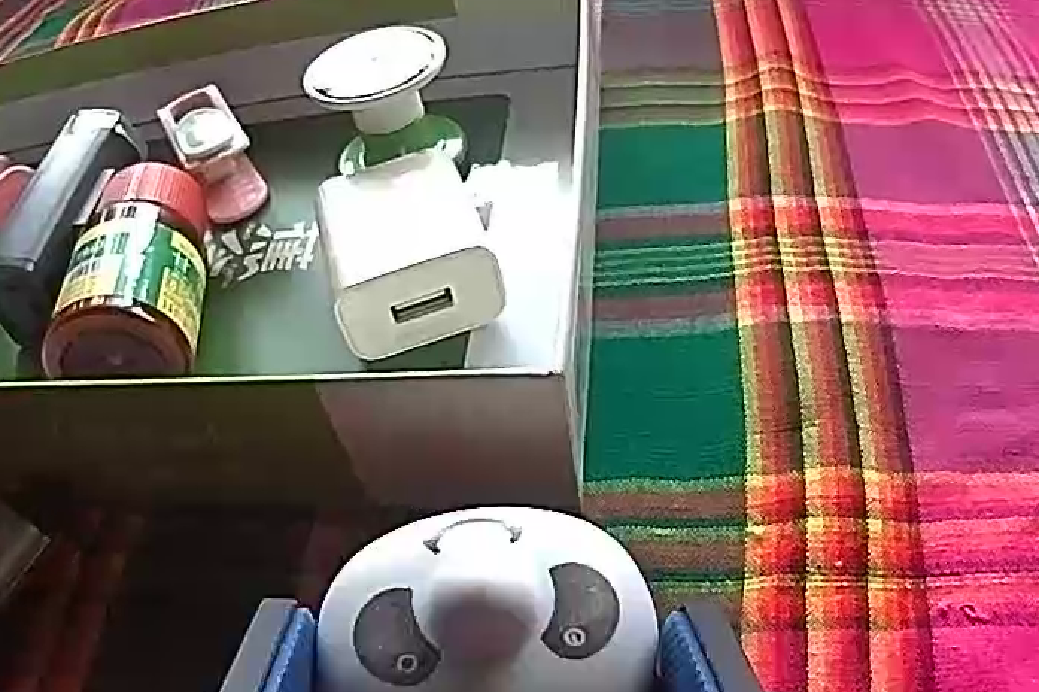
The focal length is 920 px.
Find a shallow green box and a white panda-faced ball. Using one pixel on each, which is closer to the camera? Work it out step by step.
Shallow green box: at (130, 437), depth ≈ 15.6 cm
White panda-faced ball: at (486, 674), depth ≈ 10.9 cm
Compare the depths: 10.9 < 15.6
Answer: white panda-faced ball
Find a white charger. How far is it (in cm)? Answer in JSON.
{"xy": [404, 275], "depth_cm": 17.3}
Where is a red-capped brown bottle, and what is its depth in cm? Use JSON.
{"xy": [130, 287], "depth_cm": 17.0}
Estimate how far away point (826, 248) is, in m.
0.187
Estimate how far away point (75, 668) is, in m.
0.152
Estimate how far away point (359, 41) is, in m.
0.214
